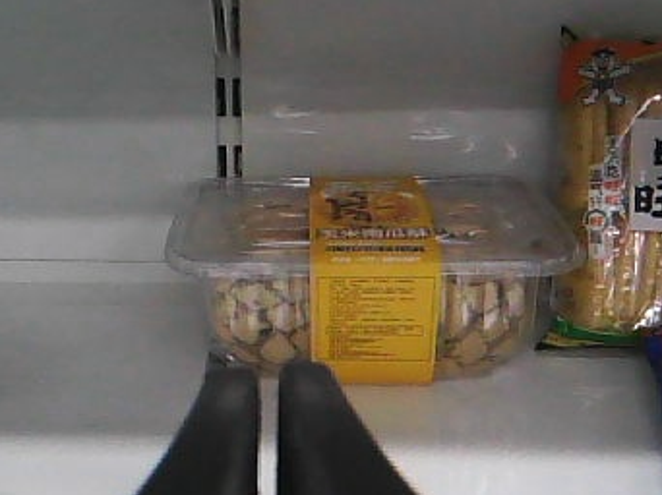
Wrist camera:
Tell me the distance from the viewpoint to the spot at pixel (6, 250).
Around 28.1 in.
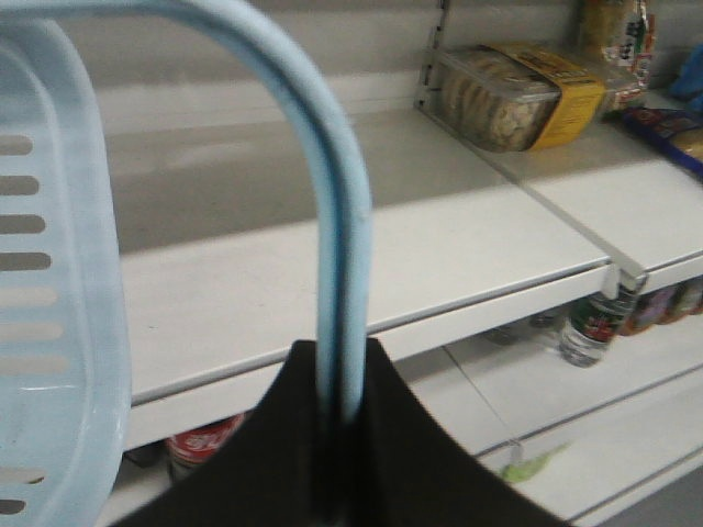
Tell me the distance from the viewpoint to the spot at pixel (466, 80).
Around 26.8 in.
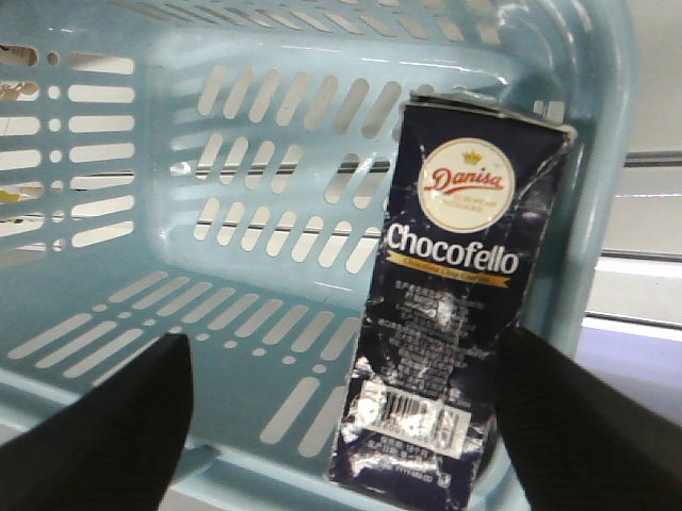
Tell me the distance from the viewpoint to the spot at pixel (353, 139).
Around 11.8 in.
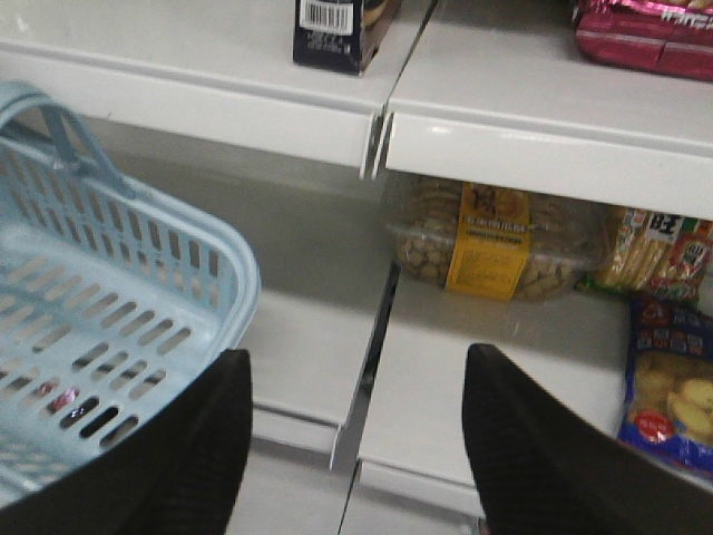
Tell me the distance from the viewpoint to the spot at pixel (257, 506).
Around 29.4 in.
